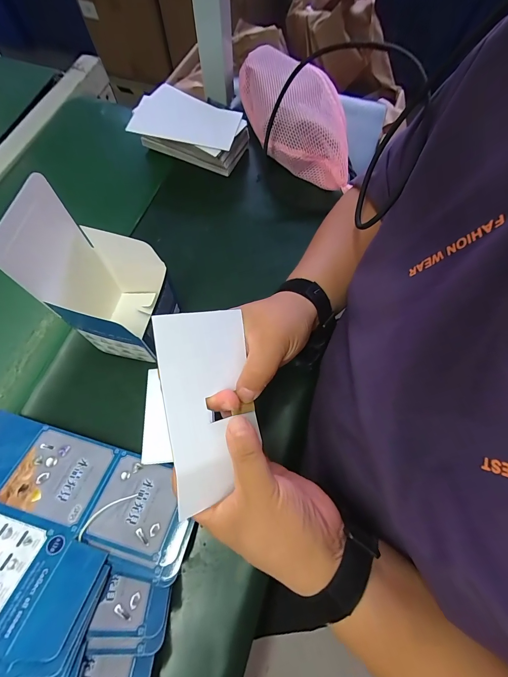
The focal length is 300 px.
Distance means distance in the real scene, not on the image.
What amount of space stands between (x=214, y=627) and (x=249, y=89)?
2.257ft

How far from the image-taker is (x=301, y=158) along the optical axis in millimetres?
422

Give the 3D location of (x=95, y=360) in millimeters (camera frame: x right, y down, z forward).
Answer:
(-192, 26, 362)

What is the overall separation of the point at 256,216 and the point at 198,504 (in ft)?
1.232

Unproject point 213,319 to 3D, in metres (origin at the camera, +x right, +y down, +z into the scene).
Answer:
(-0.032, -0.016, 0.238)

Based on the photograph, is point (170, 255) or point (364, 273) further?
point (170, 255)

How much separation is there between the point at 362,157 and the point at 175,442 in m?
0.589

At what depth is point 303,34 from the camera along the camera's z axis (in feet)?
2.419

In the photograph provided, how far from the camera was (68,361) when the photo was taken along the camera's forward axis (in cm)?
36.6

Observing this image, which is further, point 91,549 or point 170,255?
point 170,255

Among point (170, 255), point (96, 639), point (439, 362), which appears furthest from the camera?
point (170, 255)

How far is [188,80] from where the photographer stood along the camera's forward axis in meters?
0.746

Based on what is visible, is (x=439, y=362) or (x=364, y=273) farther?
(x=364, y=273)

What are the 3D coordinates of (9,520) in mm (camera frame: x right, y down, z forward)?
(-221, 165, 271)

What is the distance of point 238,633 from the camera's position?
27.9 centimetres

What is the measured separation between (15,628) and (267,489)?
22.4 cm

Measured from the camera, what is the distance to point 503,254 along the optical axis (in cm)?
17.0

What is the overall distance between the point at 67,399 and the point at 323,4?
986 mm

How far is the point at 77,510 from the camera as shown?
0.281m

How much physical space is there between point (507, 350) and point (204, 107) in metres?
0.493

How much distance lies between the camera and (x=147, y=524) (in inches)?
11.08

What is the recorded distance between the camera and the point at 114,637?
244 millimetres

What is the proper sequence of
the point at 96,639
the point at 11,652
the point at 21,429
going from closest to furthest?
the point at 11,652, the point at 96,639, the point at 21,429
